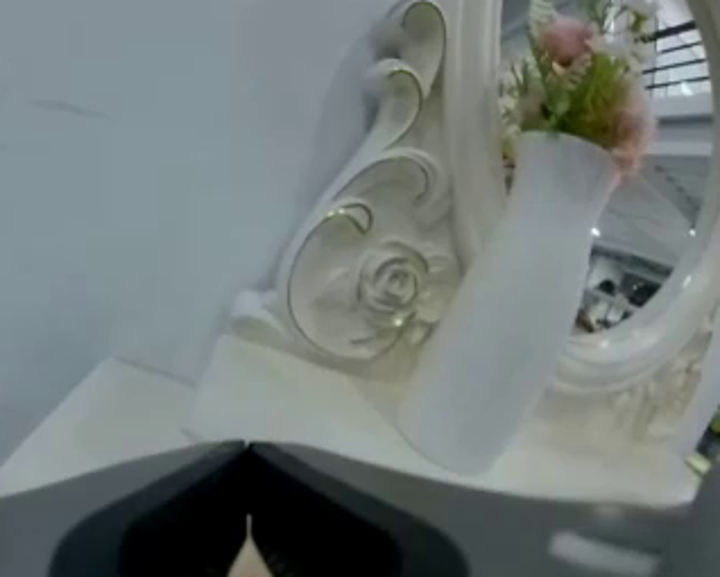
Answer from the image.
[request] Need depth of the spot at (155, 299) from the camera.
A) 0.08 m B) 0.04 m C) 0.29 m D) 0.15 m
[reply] C) 0.29 m
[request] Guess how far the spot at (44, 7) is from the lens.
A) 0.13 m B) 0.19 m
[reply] B) 0.19 m
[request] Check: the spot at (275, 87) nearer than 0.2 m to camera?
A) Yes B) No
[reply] B) No
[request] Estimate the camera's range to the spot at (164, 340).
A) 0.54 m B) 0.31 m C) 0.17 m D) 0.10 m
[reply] B) 0.31 m
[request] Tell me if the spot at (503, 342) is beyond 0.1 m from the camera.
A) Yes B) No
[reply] A) Yes
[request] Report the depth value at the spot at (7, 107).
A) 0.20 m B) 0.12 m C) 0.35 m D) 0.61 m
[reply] A) 0.20 m
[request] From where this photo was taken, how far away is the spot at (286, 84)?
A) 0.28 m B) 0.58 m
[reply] A) 0.28 m
